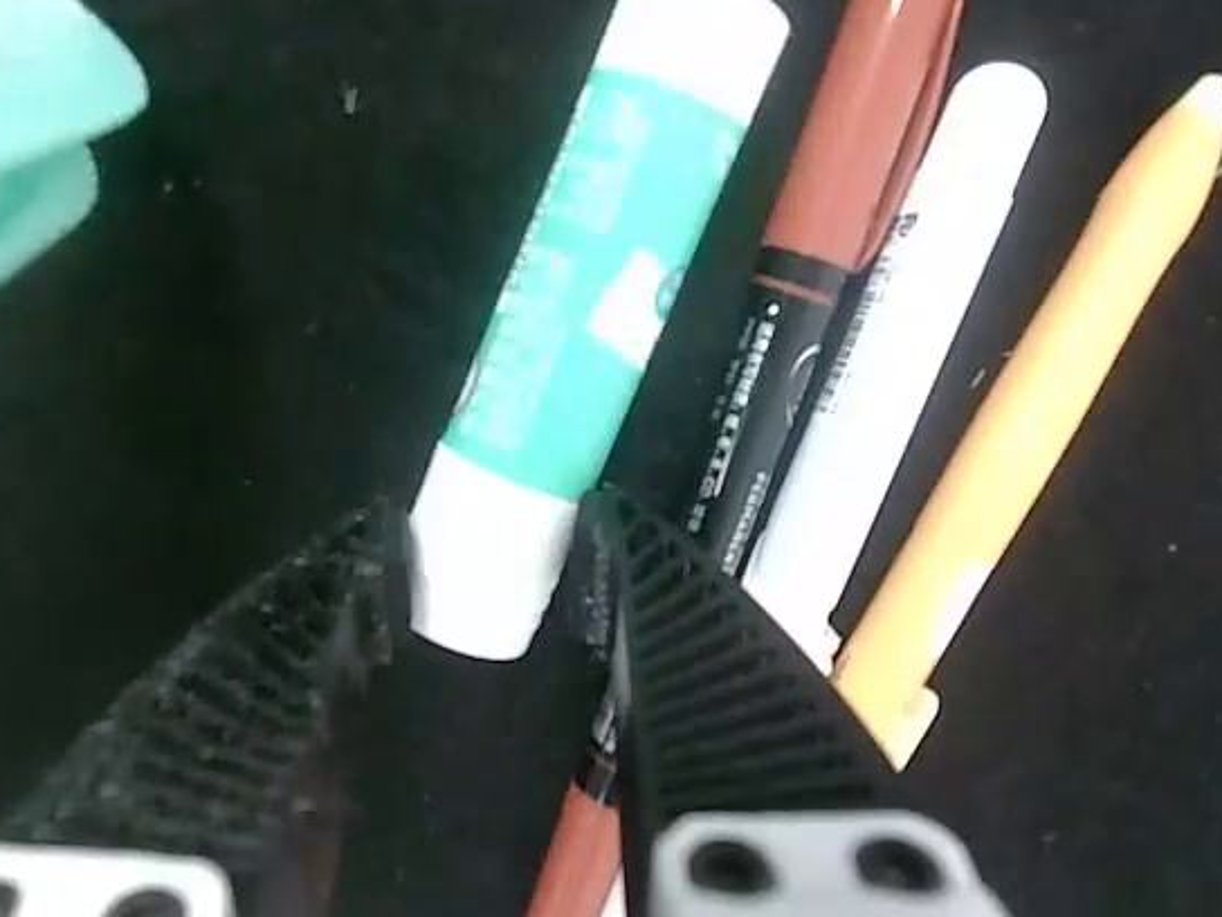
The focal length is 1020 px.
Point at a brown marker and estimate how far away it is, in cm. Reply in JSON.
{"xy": [881, 86], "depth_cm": 11.4}
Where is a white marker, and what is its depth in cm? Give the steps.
Location: (915, 295)
Endpoints: (844, 337), (938, 374)
Size in pixels = √((938 − 844)² + (374 − 337)²) = 101 px
Actual size ≈ 1.3 cm
Depth = focal length × actual size / size in pixels = 1020 × 1.3 / 101 = 13.1 cm
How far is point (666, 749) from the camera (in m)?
0.09
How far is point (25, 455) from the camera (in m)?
0.13
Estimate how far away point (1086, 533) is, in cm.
14.1
